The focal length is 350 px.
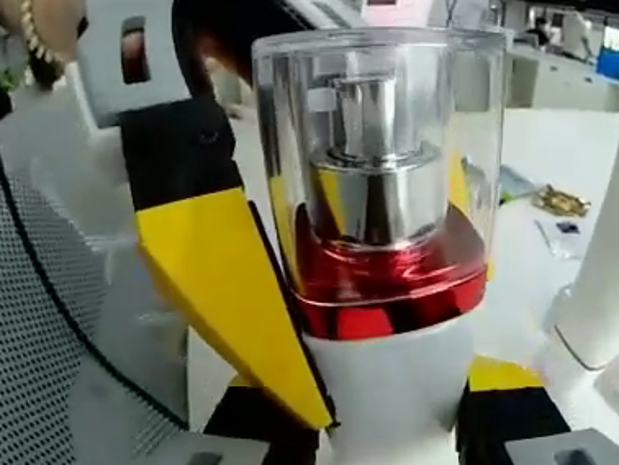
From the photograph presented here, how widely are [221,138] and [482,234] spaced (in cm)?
5.7

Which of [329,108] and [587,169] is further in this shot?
[587,169]

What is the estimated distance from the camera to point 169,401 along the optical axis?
0.186 metres

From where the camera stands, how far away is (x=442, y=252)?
2.35 inches

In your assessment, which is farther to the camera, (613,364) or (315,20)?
(613,364)

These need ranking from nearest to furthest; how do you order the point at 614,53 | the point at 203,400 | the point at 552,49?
1. the point at 203,400
2. the point at 614,53
3. the point at 552,49

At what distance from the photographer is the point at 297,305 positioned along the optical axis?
0.069 meters

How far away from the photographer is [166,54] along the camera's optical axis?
0.238ft

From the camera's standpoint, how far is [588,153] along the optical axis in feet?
1.437

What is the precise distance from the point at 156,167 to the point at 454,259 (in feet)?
0.196

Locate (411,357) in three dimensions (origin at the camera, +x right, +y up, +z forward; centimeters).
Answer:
(1.9, -2.5, 6.4)

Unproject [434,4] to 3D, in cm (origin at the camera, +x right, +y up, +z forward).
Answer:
(24.3, 48.8, 58.6)

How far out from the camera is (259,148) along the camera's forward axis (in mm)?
511

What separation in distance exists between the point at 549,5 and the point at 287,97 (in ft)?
19.176

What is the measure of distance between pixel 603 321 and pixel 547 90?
298.8 centimetres

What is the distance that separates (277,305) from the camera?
0.067 m

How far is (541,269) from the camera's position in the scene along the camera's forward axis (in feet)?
0.776

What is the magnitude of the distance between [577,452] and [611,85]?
2.749m

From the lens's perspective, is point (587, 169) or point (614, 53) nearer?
point (587, 169)

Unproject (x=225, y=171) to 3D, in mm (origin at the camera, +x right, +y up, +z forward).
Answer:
(-17, 12, 68)

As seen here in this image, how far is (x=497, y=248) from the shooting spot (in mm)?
268

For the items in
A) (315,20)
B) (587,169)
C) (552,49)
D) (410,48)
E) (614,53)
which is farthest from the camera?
(552,49)

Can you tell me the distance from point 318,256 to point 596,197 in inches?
17.06
